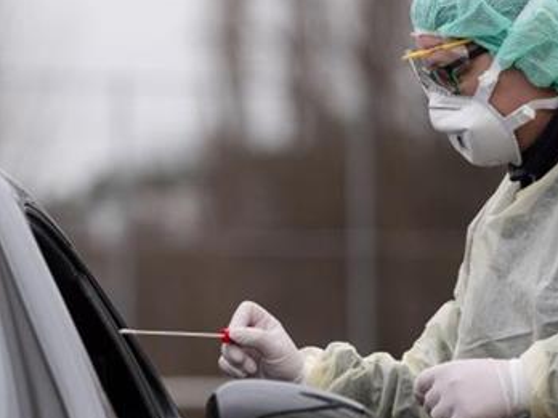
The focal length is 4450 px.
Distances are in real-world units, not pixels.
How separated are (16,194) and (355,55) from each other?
34.6 m

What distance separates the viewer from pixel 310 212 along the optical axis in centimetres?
3857

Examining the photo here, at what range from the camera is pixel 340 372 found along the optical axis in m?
8.12

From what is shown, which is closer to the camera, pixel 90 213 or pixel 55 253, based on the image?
pixel 55 253

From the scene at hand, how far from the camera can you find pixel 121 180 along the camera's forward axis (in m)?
37.0

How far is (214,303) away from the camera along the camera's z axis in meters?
36.6

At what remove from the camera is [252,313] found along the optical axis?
8.30 metres

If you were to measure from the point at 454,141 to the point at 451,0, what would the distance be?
0.86 ft

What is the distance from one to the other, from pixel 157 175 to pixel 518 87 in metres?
30.2

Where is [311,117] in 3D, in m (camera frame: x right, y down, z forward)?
(0.29, -0.82, 39.70)

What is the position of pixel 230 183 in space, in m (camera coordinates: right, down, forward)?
(-0.42, -0.22, 38.35)

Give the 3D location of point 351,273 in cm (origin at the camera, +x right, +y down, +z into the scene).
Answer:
(63, 55, 3825)

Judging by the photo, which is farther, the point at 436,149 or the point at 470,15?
the point at 436,149

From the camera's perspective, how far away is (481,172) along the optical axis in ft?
128

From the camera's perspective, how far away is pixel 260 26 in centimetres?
4287

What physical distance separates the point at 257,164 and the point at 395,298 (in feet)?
6.14

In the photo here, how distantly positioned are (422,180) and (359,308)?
1.54m

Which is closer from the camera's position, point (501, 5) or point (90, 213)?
point (501, 5)

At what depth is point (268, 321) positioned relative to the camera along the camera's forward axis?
8.30m

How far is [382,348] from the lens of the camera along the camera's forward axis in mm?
37892

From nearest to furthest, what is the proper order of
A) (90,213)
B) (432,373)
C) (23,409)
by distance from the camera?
(23,409) < (432,373) < (90,213)

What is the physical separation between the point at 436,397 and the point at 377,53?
113 feet

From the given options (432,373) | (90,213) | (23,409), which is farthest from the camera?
(90,213)
